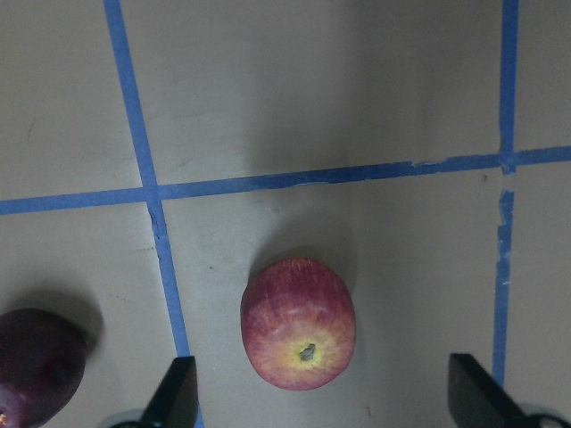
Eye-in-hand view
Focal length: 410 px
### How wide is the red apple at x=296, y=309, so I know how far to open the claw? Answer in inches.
2.7 inches

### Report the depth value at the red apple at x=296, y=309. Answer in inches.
9.4 inches

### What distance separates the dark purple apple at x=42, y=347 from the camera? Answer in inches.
10.3 inches

